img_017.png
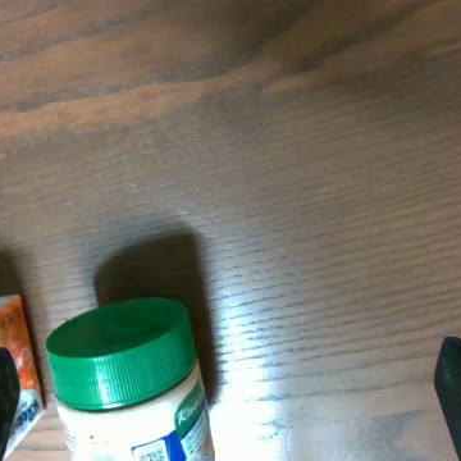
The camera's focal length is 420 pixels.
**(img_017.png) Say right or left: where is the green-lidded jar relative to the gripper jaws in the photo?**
left

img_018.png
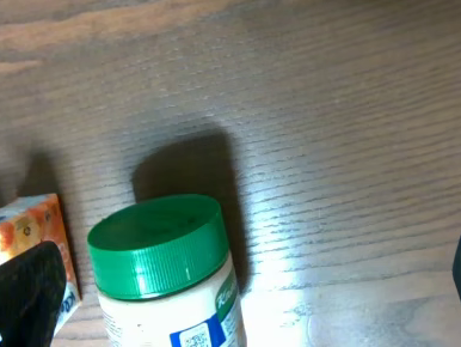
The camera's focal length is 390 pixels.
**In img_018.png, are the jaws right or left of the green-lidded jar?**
right

